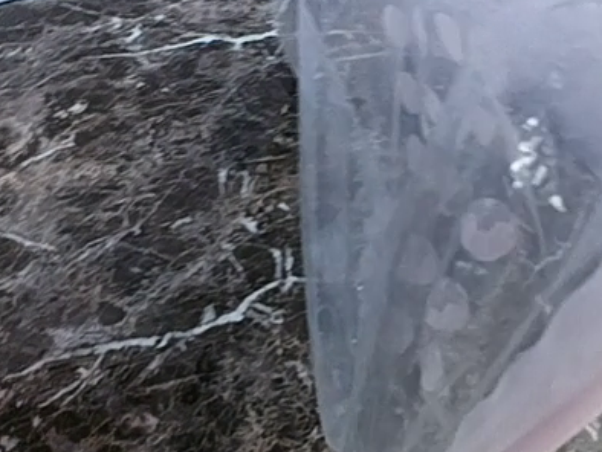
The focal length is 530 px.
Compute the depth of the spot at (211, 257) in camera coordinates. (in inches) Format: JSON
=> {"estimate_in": 13.3}
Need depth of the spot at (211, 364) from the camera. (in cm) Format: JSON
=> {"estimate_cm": 29.5}
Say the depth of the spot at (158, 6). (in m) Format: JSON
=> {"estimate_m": 0.472}
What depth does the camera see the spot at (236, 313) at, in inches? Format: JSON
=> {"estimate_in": 12.6}
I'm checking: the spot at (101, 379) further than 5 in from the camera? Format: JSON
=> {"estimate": true}
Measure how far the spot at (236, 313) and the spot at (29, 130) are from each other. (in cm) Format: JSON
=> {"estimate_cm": 20.5}
